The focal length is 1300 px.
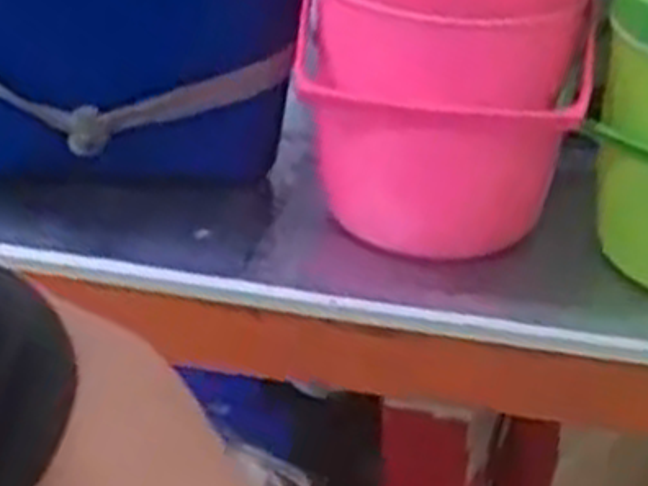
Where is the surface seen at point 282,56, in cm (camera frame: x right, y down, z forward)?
(-3.5, -15.6, 109.2)

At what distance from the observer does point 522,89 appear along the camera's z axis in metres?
0.948

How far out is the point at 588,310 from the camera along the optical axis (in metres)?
1.031

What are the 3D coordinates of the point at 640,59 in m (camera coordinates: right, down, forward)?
(0.236, -0.137, 0.961)

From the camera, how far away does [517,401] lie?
104.2 cm

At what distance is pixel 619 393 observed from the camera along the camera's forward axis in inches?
39.59

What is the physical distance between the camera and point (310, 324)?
101.7 centimetres

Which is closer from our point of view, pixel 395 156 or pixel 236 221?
pixel 395 156

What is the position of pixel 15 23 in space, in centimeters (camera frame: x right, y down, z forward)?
(-24.1, -17.1, 103.1)

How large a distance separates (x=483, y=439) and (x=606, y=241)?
401 mm

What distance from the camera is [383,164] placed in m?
1.017

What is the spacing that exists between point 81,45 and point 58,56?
0.020 m

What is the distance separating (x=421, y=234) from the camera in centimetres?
106.5

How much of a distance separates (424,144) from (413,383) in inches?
7.63

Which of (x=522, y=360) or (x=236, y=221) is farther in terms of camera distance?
(x=236, y=221)

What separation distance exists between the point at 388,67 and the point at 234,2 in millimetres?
152

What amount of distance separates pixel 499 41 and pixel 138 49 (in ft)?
0.980

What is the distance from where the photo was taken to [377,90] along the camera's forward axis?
1.017m

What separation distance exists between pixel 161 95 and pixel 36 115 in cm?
10.7

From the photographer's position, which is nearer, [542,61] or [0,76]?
[542,61]

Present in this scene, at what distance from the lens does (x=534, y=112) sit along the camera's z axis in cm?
96.4
